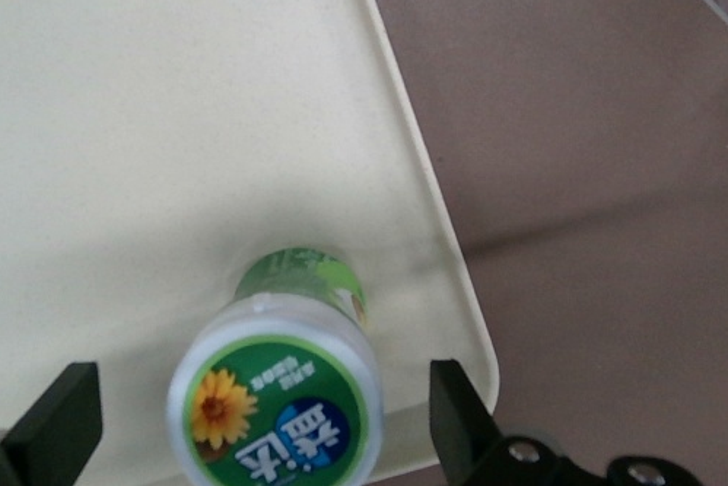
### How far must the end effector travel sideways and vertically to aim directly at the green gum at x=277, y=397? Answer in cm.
right: 0.3 centimeters, down: 0.1 centimeters

